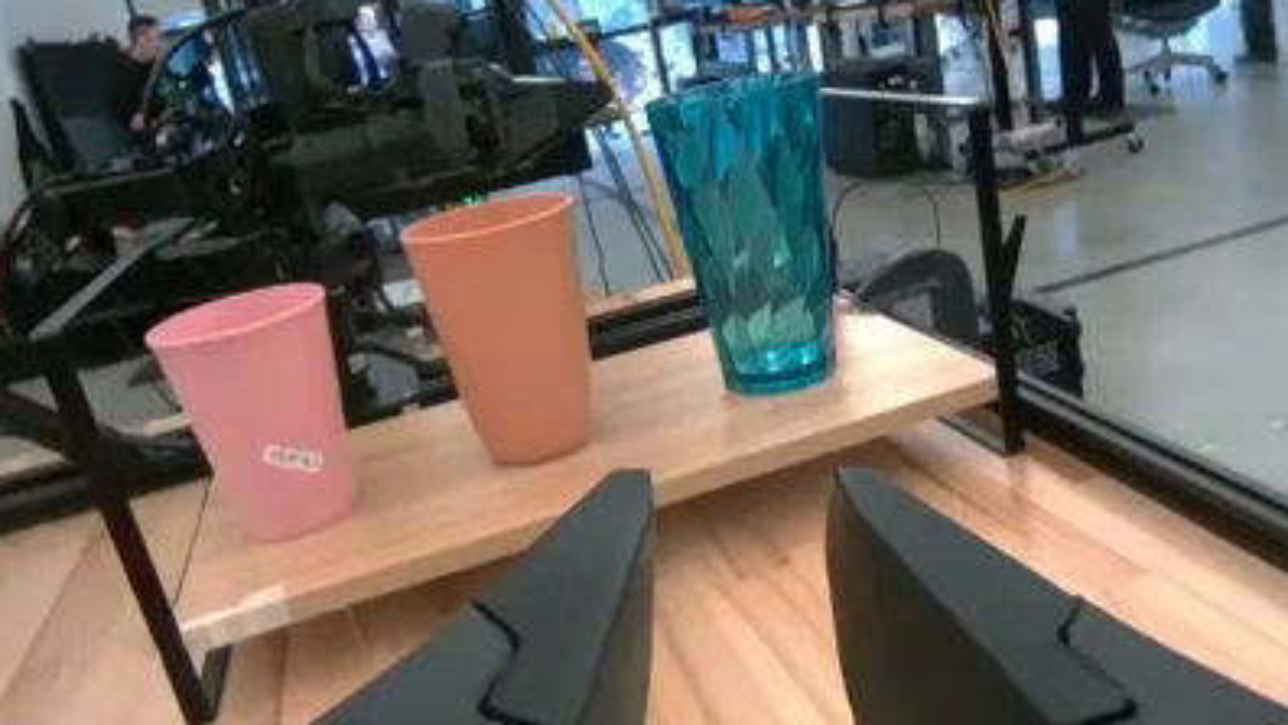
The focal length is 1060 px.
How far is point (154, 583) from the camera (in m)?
0.425
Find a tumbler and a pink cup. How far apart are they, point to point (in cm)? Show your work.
Tumbler: at (749, 225), depth ≈ 53.1 cm
Pink cup: at (252, 401), depth ≈ 47.2 cm
Difference across the image ≈ 24.3 cm
Depth difference = 53.1 − 47.2 = 5.9 cm
Total distance = √(difference across the image² + depth difference²) = √(24.3² + 5.9²) = 25.0 cm
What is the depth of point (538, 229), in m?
0.493
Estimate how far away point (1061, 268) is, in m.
3.462
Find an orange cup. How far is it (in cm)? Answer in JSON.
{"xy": [502, 320], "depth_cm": 49.8}
